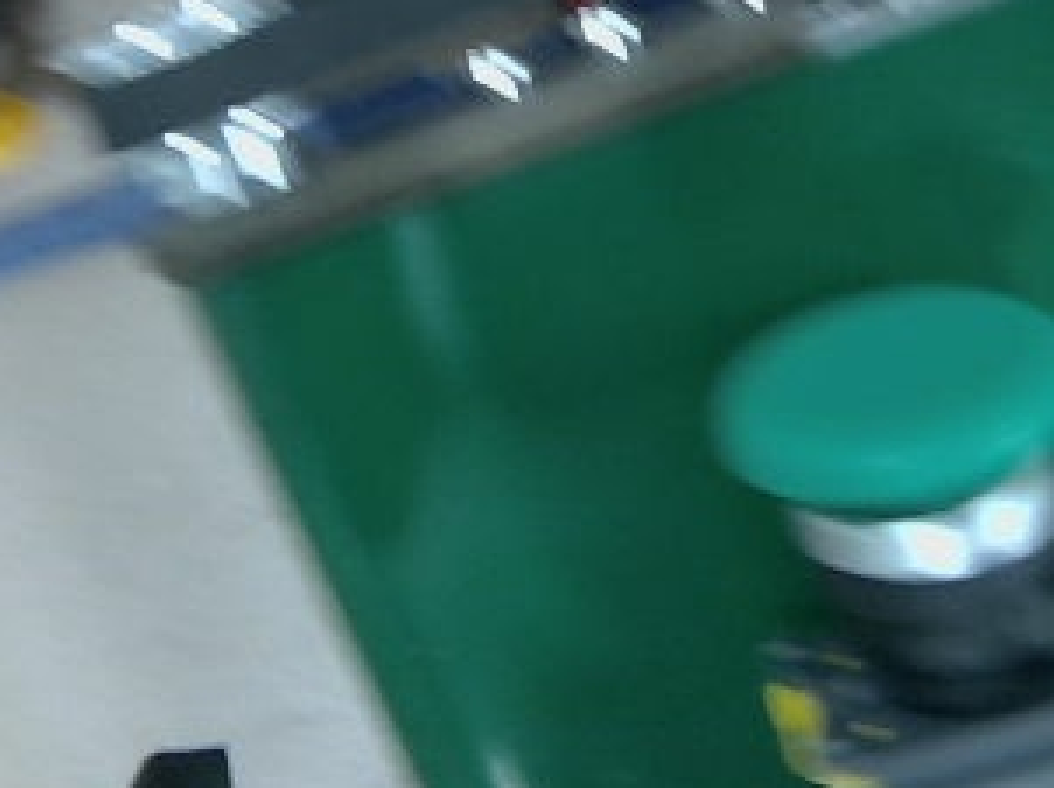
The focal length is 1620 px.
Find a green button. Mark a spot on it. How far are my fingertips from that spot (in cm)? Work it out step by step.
Where the fingertips would meet: pixel (716, 777), depth ~ 16.0 cm
Green button: pixel (887, 401), depth ~ 18.4 cm
Ahead = object depth - fingertip depth = 18.4 - 16.0 = 2.4 cm
Right of the fingertips ~ 2.1 cm
Down from the fingertips ~ -3.4 cm
Total distance = sqrt(ahead**2 + right**2 + down**2) = sqrt(2.4**2 + 2.1**2 + (-3.4)**2) = 4.7 cm
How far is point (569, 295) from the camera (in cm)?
18.7
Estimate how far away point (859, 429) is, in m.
0.182
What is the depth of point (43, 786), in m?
0.277
